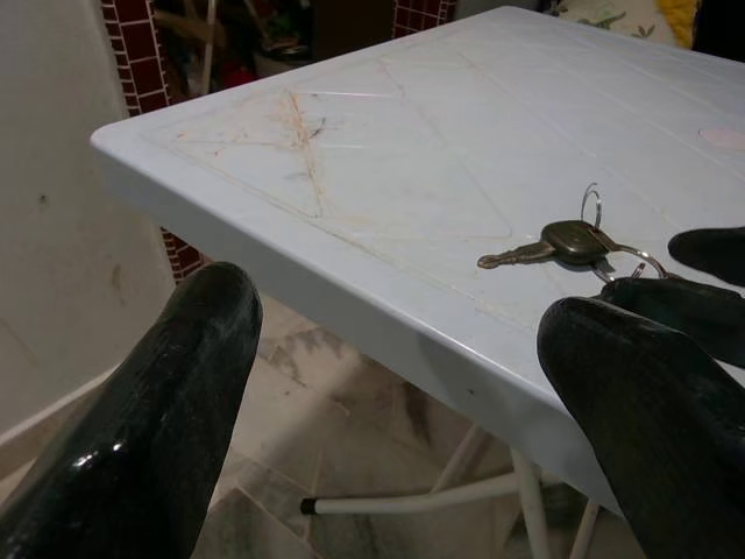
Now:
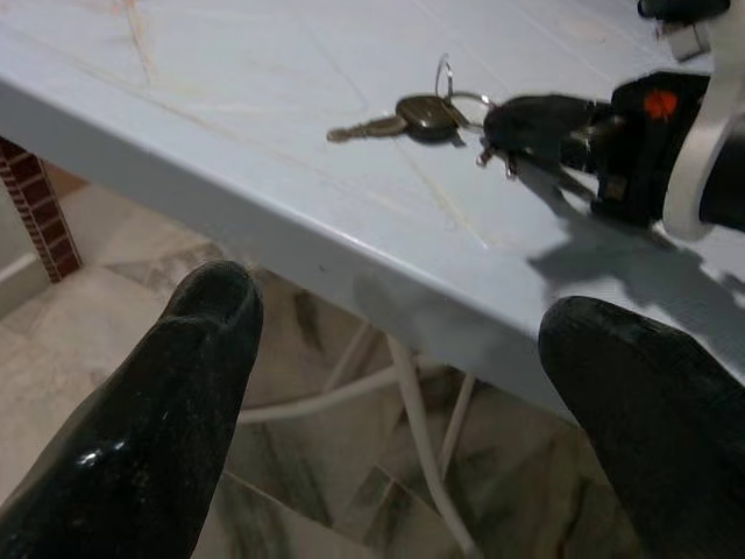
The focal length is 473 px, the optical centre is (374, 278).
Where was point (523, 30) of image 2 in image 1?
[663, 145]
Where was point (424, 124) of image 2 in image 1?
[571, 249]
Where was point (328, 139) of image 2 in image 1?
[479, 265]
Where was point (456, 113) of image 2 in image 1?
[605, 238]
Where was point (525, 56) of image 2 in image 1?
[668, 172]
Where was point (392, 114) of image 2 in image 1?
[538, 239]
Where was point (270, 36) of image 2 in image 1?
[421, 165]
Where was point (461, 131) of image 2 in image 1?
[610, 255]
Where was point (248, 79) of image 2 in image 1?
[404, 207]
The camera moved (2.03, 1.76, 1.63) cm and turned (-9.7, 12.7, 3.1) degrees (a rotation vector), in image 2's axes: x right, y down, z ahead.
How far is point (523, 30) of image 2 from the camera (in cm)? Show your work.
Match in image 1: (663, 145)
Lens distortion: small
Corrected for the turn = (663, 145) rotated by (9.7, -12.7, -3.1) degrees = (538, 60)
Shift in y = 60 − 30 = 30 px
Pixels from centre = 60 − 278 = -218 px
Depth = (focal length × move down − pixels from centre × move ahead) ÷ shift = (473 × 1.76 − (-218) × 1.63) ÷ 30 = (832.48 − (-355.34)) ÷ 30 = 1187.82 ÷ 30 = 39.6 cm
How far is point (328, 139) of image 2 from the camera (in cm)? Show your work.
Match in image 1: (479, 265)
Lens distortion: small
Corrected for the turn = (479, 265) rotated by (9.7, -12.7, -3.1) degrees = (370, 182)
Shift in y = 182 − 139 = 43 px
Pixels from centre = 182 − 278 = -96 px
Depth = (focal length × move down − pixels from centre × move ahead) ÷ shift = (473 × 1.76 − (-96) × 1.63) ÷ 43 = (832.48 − (-156.48)) ÷ 43 = 988.96 ÷ 43 = 23.0 cm
